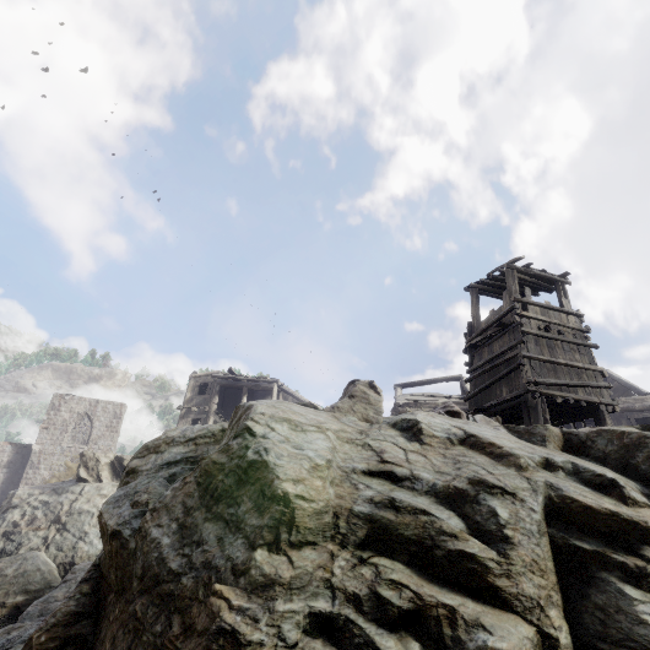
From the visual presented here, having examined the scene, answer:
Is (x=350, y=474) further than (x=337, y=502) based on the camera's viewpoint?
Yes

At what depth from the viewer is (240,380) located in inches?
1244

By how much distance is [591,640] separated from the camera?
327 centimetres

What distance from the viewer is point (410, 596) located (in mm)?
3106

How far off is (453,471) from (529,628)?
1.44 metres

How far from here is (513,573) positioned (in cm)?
330

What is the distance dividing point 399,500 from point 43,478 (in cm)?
4027

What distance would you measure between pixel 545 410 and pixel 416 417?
33.0 feet

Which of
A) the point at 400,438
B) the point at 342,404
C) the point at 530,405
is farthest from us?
the point at 530,405

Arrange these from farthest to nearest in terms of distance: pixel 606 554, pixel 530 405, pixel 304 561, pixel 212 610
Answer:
pixel 530 405 → pixel 606 554 → pixel 304 561 → pixel 212 610

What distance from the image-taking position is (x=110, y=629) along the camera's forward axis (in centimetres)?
417

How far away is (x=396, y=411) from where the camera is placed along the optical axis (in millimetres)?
23967

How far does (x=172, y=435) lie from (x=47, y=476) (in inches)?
1414

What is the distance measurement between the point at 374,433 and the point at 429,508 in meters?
1.30

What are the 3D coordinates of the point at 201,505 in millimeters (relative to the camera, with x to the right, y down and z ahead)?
(-1245, 1862, 3984)

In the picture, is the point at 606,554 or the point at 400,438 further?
the point at 400,438

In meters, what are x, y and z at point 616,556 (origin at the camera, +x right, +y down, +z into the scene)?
(2.78, 2.22, 3.55)

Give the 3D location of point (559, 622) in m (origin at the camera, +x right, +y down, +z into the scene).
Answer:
(2.04, 2.60, 3.24)

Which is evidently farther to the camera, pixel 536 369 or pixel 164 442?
pixel 536 369

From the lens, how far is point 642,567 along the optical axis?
344 centimetres

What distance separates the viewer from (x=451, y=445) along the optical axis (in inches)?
187

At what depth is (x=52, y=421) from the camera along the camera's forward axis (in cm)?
3552

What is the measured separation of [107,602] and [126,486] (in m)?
1.39
